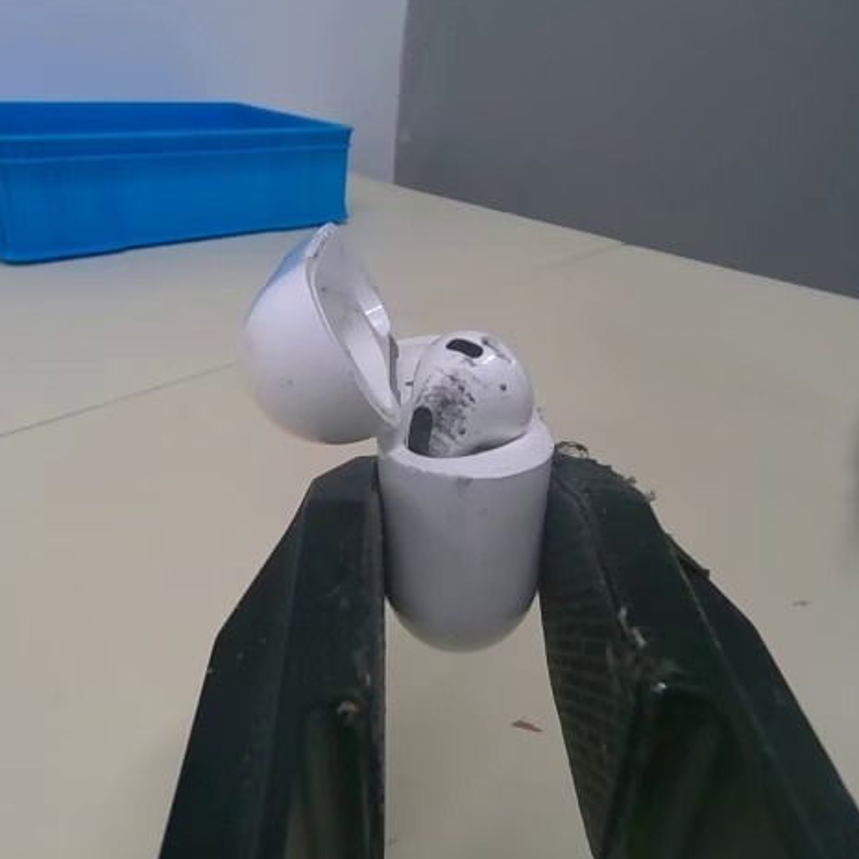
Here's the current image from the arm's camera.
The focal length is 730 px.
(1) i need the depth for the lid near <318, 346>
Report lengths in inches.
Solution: Around 3 in.
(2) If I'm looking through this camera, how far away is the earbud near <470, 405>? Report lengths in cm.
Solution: Around 8 cm.
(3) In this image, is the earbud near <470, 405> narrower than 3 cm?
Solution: Yes.
